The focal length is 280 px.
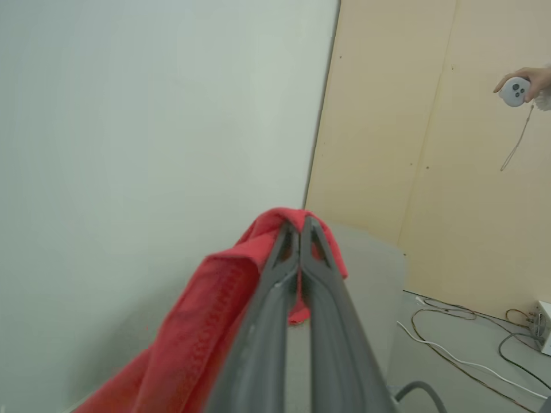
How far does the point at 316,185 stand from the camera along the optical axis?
5.283 feet

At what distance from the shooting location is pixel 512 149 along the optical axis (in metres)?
1.198

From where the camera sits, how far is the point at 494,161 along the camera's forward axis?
1.232 metres

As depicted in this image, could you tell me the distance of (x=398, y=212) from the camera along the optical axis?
4.716ft

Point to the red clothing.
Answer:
(203, 321)

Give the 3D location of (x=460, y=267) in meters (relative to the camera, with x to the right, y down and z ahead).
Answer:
(0.953, 0.311, 1.341)

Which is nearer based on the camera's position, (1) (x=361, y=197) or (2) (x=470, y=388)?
(2) (x=470, y=388)

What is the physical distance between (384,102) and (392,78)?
120 millimetres

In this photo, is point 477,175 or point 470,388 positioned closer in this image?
point 470,388

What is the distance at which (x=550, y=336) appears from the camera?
1019 mm

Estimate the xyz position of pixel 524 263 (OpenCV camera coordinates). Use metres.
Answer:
(1.202, 0.271, 1.216)

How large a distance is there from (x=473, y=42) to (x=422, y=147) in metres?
0.521

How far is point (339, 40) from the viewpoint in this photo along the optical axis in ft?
4.695

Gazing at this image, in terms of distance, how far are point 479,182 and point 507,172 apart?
125 mm

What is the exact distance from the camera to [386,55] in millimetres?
1374

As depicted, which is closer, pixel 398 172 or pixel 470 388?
pixel 470 388

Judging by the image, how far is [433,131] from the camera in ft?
4.361

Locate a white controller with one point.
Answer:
[515, 92]

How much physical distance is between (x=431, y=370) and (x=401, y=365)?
11.3 centimetres
